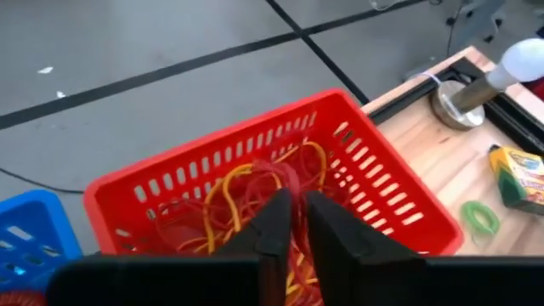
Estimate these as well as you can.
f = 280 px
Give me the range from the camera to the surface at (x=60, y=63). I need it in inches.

About 54.2 inches.

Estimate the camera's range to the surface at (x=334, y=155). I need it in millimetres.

Its depth is about 194 millimetres.

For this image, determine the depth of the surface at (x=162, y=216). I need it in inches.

It's 6.2 inches away.

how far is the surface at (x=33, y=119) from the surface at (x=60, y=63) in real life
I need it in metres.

That's roughly 0.354 metres.

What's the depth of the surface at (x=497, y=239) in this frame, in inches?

It's about 15.1 inches away.

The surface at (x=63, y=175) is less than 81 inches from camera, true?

Yes

